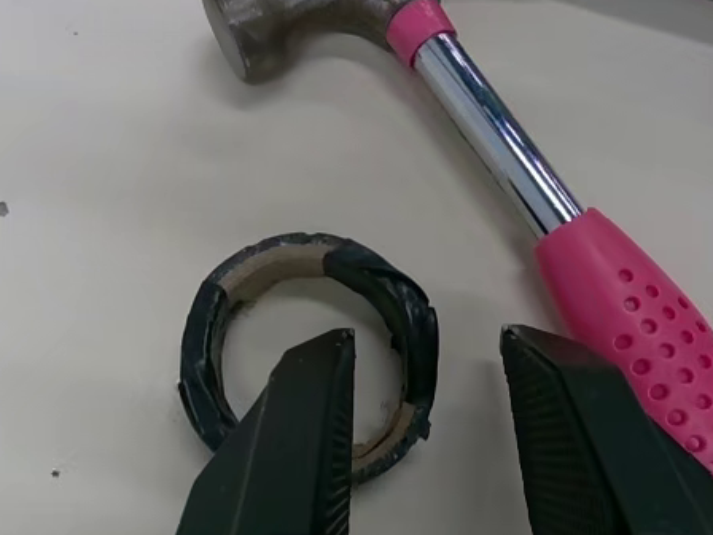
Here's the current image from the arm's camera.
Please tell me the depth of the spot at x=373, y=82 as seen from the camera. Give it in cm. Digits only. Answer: 12.5
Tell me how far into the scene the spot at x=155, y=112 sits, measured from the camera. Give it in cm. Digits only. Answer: 12.4
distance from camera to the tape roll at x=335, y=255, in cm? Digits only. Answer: 10.7
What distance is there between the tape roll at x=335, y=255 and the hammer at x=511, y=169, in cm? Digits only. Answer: 3.6
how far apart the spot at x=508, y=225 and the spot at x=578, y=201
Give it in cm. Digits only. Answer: 1.5
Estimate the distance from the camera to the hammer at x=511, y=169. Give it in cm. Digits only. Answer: 11.3
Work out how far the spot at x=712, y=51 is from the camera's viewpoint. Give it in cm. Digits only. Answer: 12.7
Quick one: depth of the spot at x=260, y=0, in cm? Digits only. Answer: 11.8
